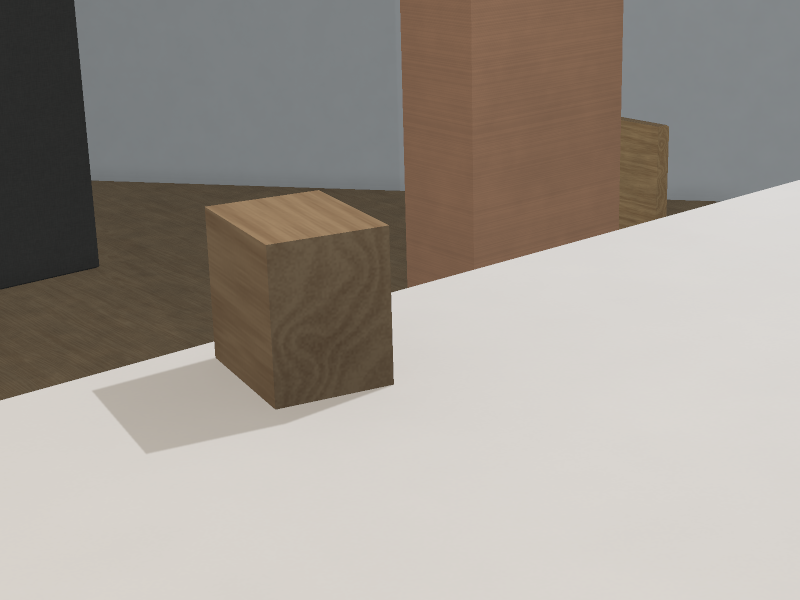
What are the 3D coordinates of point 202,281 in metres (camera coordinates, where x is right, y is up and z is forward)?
(-0.414, 0.039, 3.074)

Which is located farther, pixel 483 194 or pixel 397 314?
pixel 483 194

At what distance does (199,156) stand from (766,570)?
3.71 m

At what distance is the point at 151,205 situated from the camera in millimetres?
3697

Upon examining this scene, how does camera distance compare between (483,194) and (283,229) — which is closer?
(283,229)

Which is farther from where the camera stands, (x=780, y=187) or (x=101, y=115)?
(x=101, y=115)

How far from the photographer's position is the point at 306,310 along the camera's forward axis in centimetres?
31.4

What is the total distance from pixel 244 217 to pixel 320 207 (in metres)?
0.02

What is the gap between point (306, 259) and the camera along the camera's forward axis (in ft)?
1.02

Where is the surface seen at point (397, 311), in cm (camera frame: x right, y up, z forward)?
(-0.1, -0.3, 37.8)

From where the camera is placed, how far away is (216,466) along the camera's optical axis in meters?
0.29

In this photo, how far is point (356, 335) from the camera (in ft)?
1.05

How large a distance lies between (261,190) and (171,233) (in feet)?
1.43

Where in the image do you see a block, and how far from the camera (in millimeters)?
[301, 296], 312 millimeters

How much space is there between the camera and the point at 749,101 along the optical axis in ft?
11.47

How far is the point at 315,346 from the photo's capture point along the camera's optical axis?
1.041ft

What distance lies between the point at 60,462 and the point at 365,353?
0.231 feet

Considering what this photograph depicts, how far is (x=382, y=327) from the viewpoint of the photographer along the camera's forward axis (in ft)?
1.06
